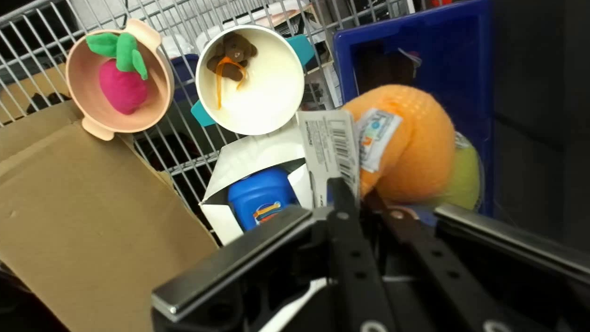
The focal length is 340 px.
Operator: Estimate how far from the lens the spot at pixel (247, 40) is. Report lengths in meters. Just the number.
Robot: 0.414
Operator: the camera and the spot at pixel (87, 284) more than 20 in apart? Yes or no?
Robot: no
